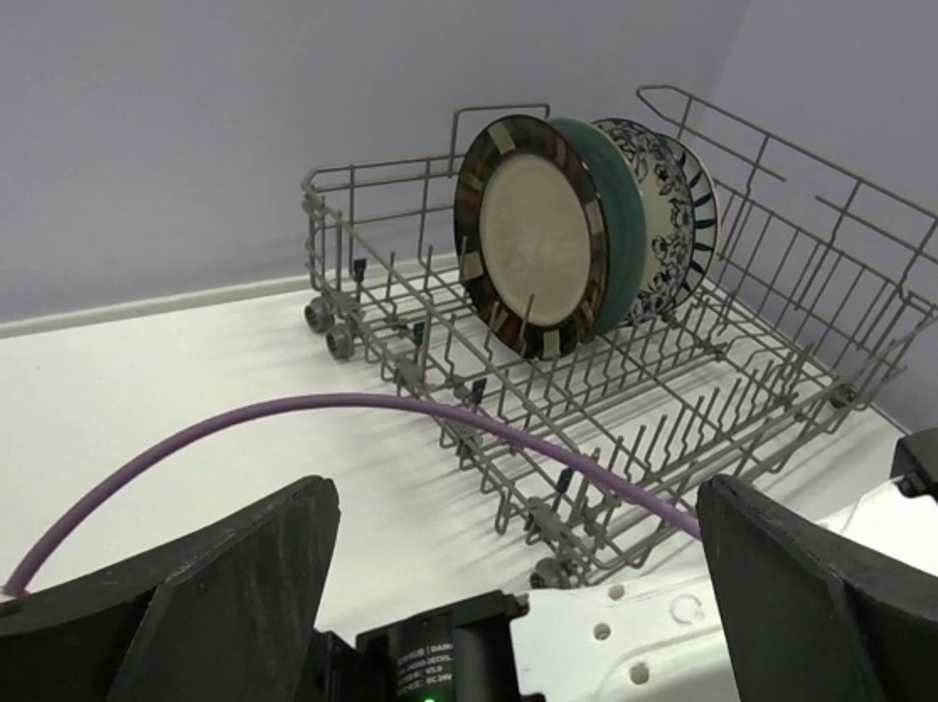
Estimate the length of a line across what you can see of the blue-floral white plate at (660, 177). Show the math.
Physical size: about 19.2 cm
Opposite edges: (638, 123), (662, 312)
Size in the image = sqrt((662 - 638)^2 + (312 - 123)^2) = 191 px
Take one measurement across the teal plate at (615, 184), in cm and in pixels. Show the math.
Physical size: about 16.7 cm
Opposite edges: (588, 126), (627, 314)
Size in the image = sqrt((627 - 588)^2 + (314 - 126)^2) = 192 px
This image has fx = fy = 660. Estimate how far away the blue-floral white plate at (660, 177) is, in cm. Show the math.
Depth = focal length * physical size / size in the image = 660 * 19.2 / 191 = 66.3 cm
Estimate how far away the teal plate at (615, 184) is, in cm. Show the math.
Depth = focal length * physical size / size in the image = 660 * 16.7 / 192 = 57.4 cm
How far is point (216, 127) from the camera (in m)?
0.600
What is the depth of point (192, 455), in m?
0.534
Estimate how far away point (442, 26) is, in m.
0.654
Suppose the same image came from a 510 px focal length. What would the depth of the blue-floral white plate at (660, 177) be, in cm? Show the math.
Depth = focal length * physical size / size in the image = 510 * 19.2 / 191 = 51.3 cm
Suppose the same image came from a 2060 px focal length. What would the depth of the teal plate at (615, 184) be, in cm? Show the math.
Depth = focal length * physical size / size in the image = 2060 * 16.7 / 192 = 179.2 cm
